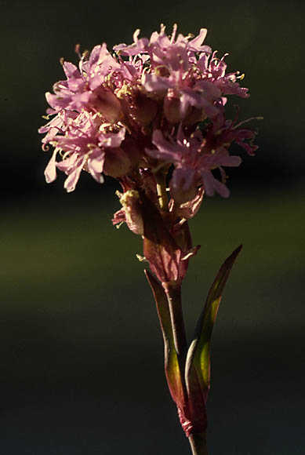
How long would the leaf pair be if I held it up to a ruler? -> 2.1 cm
